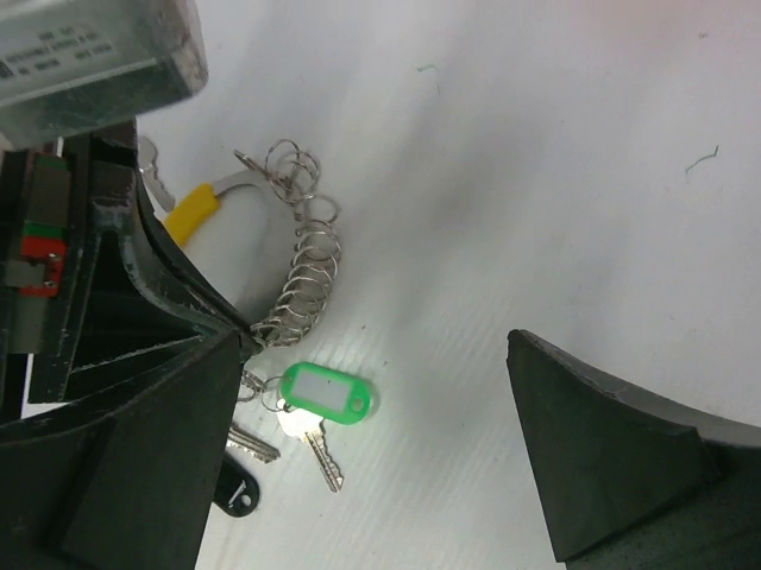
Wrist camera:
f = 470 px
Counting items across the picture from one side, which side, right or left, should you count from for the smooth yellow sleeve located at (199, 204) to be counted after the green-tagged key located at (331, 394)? right
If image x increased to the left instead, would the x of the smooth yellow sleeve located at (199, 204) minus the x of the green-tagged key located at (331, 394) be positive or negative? positive
